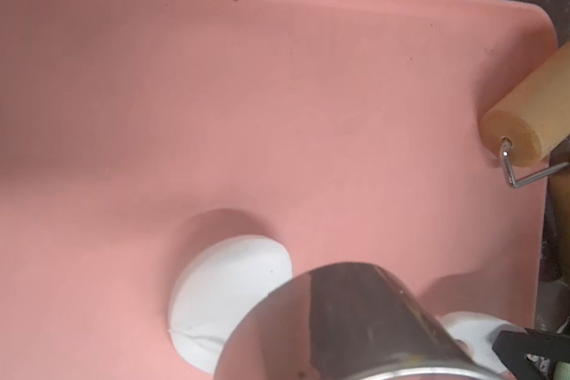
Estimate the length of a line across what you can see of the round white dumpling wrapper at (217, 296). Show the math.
True span ~ 6.5 cm
Endpoints: (175, 349), (267, 237)
Apparent span = sqrt((267 - 175)**2 + (349 - 237)**2) = 145 px
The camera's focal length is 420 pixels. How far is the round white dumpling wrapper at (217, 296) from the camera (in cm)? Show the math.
Depth = focal length * true span / apparent span = 420 * 6.5 / 145 = 18.8 cm
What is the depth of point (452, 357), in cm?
7.9
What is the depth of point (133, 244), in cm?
17.9
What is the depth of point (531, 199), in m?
0.298
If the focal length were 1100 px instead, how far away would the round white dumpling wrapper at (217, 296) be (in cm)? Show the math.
Depth = focal length * true span / apparent span = 1100 * 6.5 / 145 = 49.3 cm
